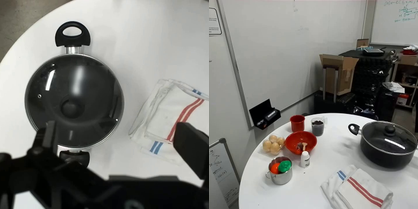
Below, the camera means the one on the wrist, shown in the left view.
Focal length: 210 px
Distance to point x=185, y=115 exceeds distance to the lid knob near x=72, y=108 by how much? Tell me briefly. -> Roughly 14.4cm farther from the camera.
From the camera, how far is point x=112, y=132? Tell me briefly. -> Roughly 52.1cm.
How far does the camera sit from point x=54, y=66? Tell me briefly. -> Close to 55.4cm.
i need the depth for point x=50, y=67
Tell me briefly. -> Somewhere near 55.0cm.
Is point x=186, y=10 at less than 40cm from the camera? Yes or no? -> no
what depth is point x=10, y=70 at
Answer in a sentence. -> That's 62.0cm.
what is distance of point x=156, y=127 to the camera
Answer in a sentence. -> I'd estimate 60.6cm.
